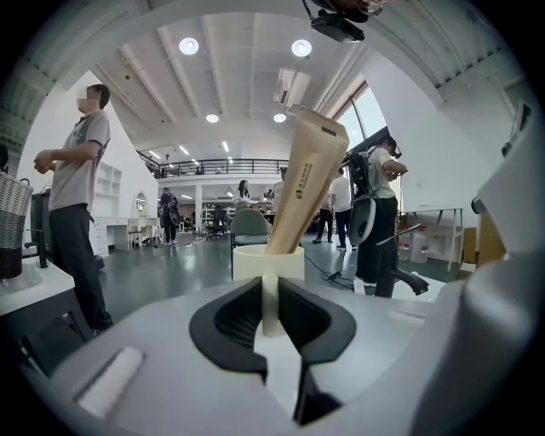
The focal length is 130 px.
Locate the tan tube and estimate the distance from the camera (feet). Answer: <306, 180>, 0.3 ft
